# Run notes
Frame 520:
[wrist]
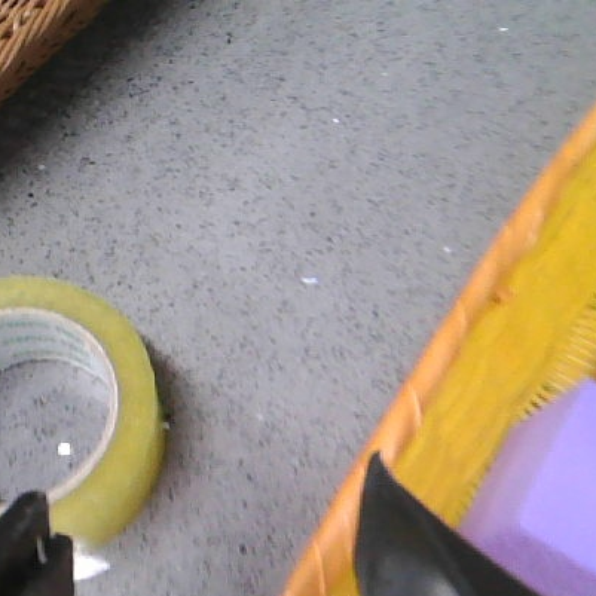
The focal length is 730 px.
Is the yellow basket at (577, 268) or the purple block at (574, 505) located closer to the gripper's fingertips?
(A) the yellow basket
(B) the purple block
(B) the purple block
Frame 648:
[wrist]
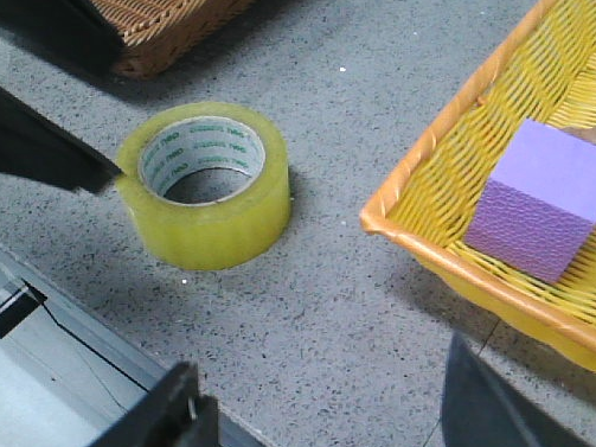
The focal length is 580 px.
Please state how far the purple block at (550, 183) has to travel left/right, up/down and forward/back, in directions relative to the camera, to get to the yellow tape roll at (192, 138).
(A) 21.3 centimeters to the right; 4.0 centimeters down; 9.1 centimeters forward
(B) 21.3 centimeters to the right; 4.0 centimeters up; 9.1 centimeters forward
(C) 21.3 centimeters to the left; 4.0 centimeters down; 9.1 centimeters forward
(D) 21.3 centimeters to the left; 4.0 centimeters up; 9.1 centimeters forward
(D) 21.3 centimeters to the left; 4.0 centimeters up; 9.1 centimeters forward
